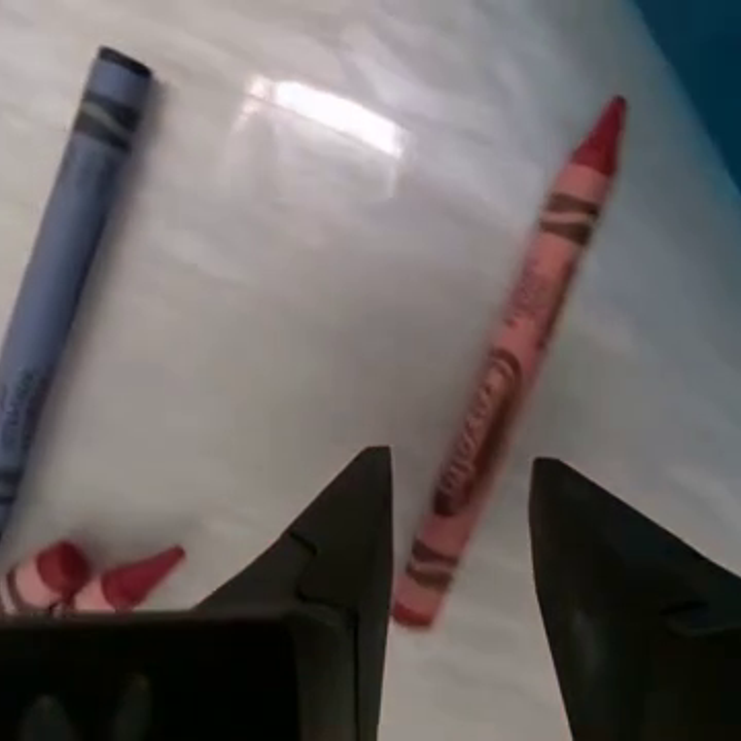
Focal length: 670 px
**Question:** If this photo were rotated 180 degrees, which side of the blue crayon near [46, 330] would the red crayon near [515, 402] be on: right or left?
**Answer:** left

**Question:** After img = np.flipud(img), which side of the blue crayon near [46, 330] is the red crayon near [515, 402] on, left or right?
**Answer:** right

